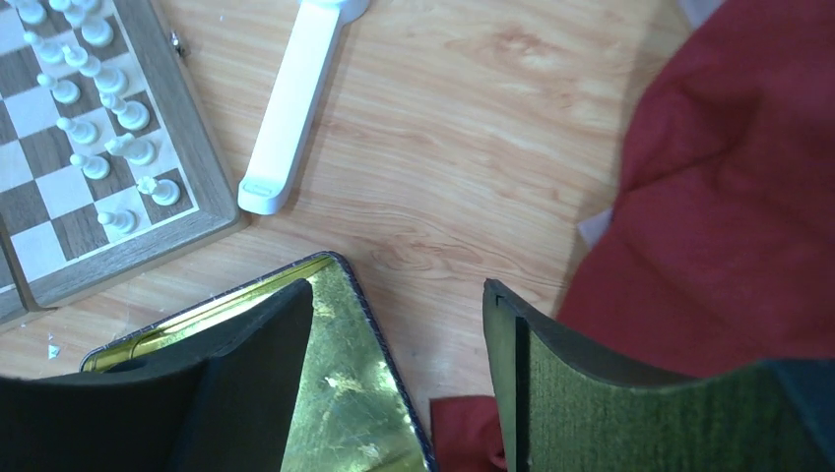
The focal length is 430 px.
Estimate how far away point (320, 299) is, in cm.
30.4
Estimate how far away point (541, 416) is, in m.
0.081
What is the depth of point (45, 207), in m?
0.284
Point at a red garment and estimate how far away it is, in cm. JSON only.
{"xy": [703, 289], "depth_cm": 22.4}
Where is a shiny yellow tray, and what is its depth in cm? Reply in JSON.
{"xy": [354, 430], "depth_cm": 29.9}
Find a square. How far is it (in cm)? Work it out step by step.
Location: (62, 186)
Edge pixels: (42, 200), (86, 181)
Size in pixels = sqrt((86 - 42)^2 + (200 - 181)^2) = 48 px
True size ≈ 3.1 cm
Distance = focal length * true size / size in pixels = 430 * 3.1 / 48 = 27.8 cm
